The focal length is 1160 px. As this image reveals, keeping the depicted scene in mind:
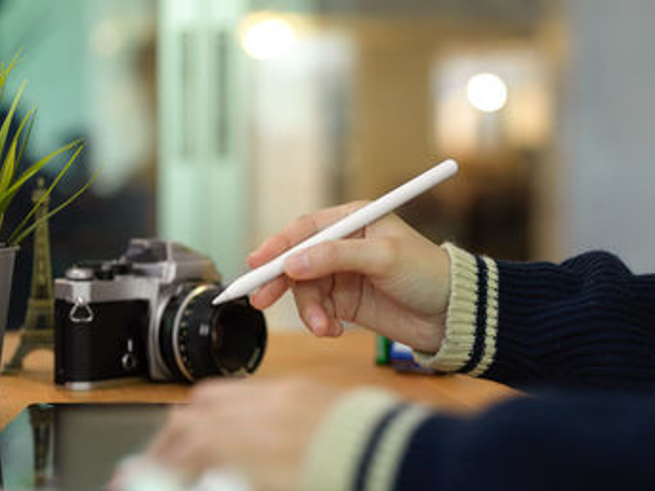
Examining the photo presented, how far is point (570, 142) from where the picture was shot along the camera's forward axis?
3.34 metres

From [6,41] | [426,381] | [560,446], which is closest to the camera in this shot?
[560,446]

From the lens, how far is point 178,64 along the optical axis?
2691 millimetres

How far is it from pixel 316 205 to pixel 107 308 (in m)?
3.45

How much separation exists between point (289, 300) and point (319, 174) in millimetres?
1705

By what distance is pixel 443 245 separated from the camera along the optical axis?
2.90 ft

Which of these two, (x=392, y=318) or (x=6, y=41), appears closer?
(x=392, y=318)

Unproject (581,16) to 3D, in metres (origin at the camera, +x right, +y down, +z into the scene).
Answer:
(0.74, -0.67, 3.37)

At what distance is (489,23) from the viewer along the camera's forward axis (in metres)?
4.26

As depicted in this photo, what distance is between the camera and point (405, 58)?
775cm

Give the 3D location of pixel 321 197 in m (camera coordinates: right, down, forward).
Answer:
(-0.02, -0.20, 4.99)

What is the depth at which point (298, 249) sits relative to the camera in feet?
2.71

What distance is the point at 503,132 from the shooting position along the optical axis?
792 cm

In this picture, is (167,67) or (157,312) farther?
(167,67)

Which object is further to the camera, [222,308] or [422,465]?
[222,308]

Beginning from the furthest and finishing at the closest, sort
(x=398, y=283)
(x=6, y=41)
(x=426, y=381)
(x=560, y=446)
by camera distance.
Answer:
1. (x=6, y=41)
2. (x=426, y=381)
3. (x=398, y=283)
4. (x=560, y=446)

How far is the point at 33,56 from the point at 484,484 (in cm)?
222

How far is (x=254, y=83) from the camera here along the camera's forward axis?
2.85 meters

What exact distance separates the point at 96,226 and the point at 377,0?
1.63 m

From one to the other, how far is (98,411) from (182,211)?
6.27ft

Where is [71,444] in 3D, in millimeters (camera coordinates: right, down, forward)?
(-158, 123, 719)

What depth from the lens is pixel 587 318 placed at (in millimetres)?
840

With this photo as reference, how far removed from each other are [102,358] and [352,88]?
6.16 meters
